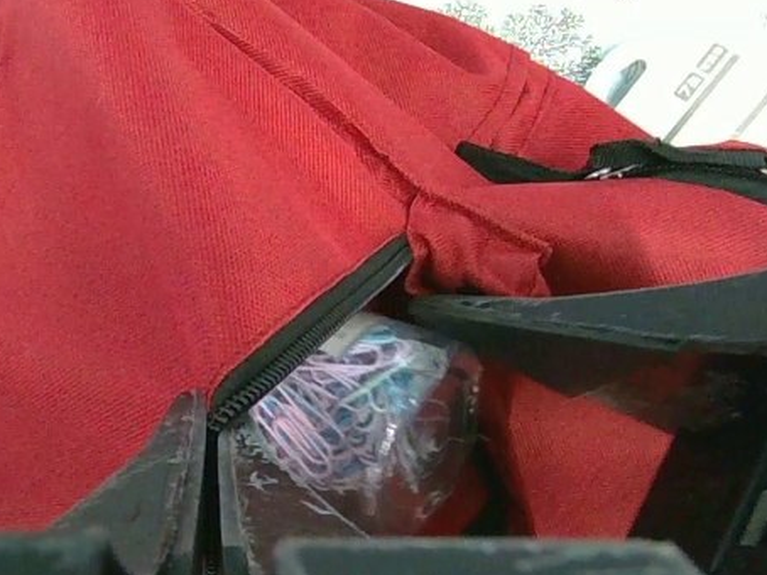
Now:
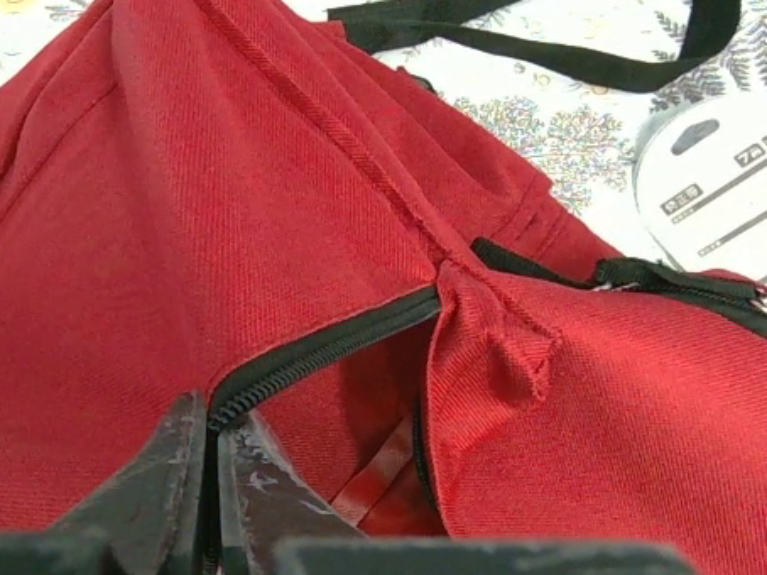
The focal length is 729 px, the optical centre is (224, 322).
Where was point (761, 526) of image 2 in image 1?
hidden
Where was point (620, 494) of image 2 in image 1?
[582, 450]
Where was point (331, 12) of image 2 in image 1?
out of view
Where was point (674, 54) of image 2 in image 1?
out of view
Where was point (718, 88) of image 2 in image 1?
out of view
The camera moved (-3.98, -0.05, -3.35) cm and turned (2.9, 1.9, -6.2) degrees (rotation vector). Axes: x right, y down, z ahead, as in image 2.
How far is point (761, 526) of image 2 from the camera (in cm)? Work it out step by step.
Match in image 1: hidden, so can't triangulate
Depth ≈ 21.7 cm
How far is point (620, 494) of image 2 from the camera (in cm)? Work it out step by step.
Match in image 1: (582, 450)
Lens distortion: small
With the camera's turn undone = (582, 450) rotated by (-2.9, -1.9, 6.2) degrees = (539, 523)
Parallax in x = 539 − 620 = -81 px
Pixels from centre = 539 − 224 = 315 px
Depth = (focal length × move right − pixels from centre × move ahead) ÷ parallax = (729 × (-3.98) − 315 × (-3.35)) ÷ (-81) = (-2901.42 − (-1055.25)) ÷ (-81) = -1846.17 ÷ (-81) = 22.8 cm
